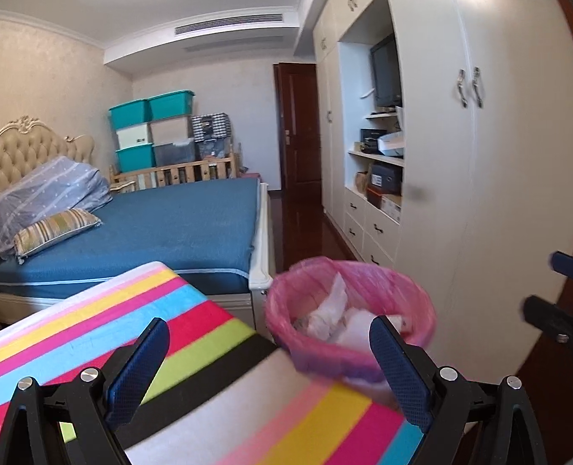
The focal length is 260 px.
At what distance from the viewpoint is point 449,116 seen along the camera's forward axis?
2.275 ft

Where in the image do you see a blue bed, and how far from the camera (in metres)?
(184,225), 1.101 metres

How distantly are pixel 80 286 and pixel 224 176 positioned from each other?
8.068 ft

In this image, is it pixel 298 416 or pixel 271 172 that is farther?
pixel 271 172

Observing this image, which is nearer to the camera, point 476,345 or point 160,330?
point 160,330

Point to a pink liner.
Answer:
[353,309]

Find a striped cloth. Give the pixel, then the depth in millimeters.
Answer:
[227, 394], 227 millimeters

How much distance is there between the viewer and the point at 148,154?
2.935 metres

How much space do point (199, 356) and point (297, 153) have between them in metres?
3.709

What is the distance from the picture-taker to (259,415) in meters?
0.205

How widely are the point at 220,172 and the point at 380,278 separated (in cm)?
293.4

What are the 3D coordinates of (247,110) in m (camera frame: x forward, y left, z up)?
(3.652, 0.574, 1.888)

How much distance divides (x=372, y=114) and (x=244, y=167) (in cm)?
252.9

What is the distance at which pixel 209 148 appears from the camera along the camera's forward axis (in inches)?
119.76

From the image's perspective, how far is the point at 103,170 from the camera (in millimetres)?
2627

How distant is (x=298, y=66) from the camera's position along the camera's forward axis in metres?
3.278

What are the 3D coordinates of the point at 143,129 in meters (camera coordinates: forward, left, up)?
(2.811, 1.808, 1.364)

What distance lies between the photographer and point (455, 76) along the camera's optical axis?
0.596 m

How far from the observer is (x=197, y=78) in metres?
3.365

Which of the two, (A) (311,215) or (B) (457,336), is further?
(A) (311,215)
